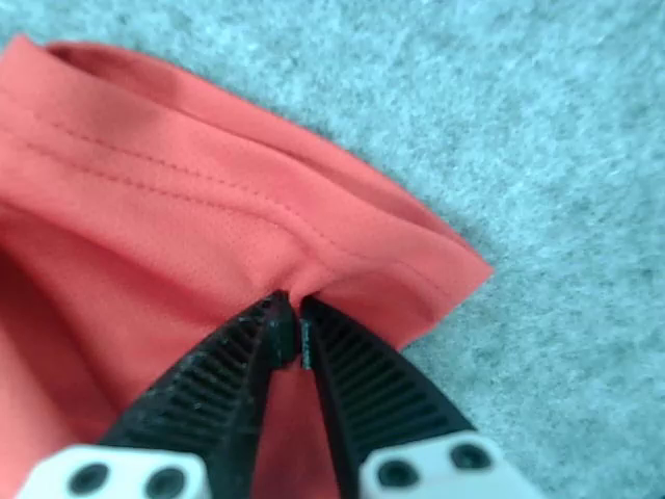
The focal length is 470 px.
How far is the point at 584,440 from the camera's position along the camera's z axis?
0.138 meters

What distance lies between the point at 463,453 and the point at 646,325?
0.079 metres

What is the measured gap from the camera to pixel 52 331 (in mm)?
116

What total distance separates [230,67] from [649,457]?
161mm

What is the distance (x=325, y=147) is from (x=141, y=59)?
0.041 meters

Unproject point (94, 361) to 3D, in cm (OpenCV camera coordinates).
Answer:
(-6.0, 3.0, 12.1)

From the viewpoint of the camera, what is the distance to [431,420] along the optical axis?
0.080 meters

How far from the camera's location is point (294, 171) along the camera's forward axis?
0.101 m

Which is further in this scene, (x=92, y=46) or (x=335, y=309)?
(x=335, y=309)

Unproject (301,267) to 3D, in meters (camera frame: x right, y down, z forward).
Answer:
(-0.006, 0.006, 0.113)

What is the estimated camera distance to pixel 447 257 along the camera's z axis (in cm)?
10.8

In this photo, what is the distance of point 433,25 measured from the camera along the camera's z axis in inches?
3.64

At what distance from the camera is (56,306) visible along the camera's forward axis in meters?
0.115

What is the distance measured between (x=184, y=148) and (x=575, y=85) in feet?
0.268

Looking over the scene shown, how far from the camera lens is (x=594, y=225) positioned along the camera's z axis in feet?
0.359

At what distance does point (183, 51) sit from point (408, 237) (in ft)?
0.201

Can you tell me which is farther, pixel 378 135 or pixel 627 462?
pixel 627 462

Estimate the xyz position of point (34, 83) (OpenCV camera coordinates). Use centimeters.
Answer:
(-5.8, -3.2, 9.4)

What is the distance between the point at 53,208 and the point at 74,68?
3.0 centimetres

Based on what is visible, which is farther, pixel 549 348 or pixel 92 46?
pixel 549 348

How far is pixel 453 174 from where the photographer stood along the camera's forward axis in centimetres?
10.5
